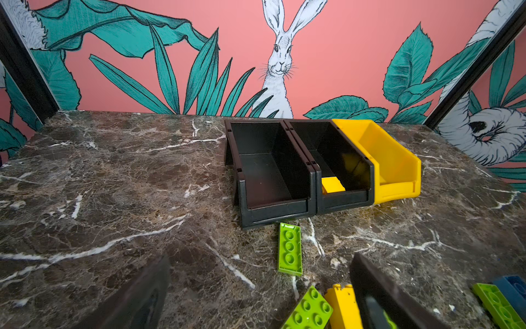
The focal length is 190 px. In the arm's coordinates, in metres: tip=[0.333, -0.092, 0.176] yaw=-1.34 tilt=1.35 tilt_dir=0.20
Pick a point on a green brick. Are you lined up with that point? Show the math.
Green brick: pixel (289, 259)
Spot straight below the gripper: below the picture
Error right in the picture ≈ 0.073 m
Error up in the picture ≈ 0.074 m
Picture right, in the arm's axes = (cos(yaw), sin(yaw)) = (cos(-1.34), sin(-1.34)) = (0.229, -0.973)
Picture up, in the arm's axes = (-sin(yaw), cos(yaw)) = (0.973, 0.229)
Move = error right × picture right + error up × picture up = 0.073 × (0.229, -0.973) + 0.074 × (0.973, 0.229) = (0.089, -0.054) m
Target = tip + move = (0.333, -0.092) + (0.089, -0.054) = (0.422, -0.146) m
Distance to move = √(0.089² + (-0.054)²) = 0.104 m
Lined up (within 0.02 m)? 0.104 ≥ 0.02, so no
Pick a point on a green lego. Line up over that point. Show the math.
Green lego: pixel (313, 311)
Spot straight below the gripper: below the picture
Error right in the picture ≈ 0.090 m
Error up in the picture ≈ 0.018 m
Picture right, in the arm's axes = (cos(yaw), sin(yaw)) = (cos(-1.34), sin(-1.34)) = (0.229, -0.973)
Picture up, in the arm's axes = (-sin(yaw), cos(yaw)) = (0.973, 0.229)
Move = error right × picture right + error up × picture up = 0.090 × (0.229, -0.973) + 0.018 × (0.973, 0.229) = (0.038, -0.083) m
Target = tip + move = (0.333, -0.092) + (0.038, -0.083) = (0.371, -0.175) m
Distance to move = √(0.038² + (-0.083)²) = 0.091 m
Lined up before the move (within 0.02 m)? 0.091 ≥ 0.02, so no
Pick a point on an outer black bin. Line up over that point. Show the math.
Outer black bin: pixel (274, 175)
Spot straight below the gripper: below the picture
Error right in the picture ≈ 0.065 m
Error up in the picture ≈ 0.229 m
Picture right, in the arm's axes = (cos(yaw), sin(yaw)) = (cos(-1.34), sin(-1.34)) = (0.229, -0.973)
Picture up, in the arm's axes = (-sin(yaw), cos(yaw)) = (0.973, 0.229)
Move = error right × picture right + error up × picture up = 0.065 × (0.229, -0.973) + 0.229 × (0.973, 0.229) = (0.238, -0.011) m
Target = tip + move = (0.333, -0.092) + (0.238, -0.011) = (0.571, -0.103) m
Distance to move = √(0.238² + (-0.011)²) = 0.238 m
Lined up before the move (within 0.02 m)? 0.238 ≥ 0.02, so no
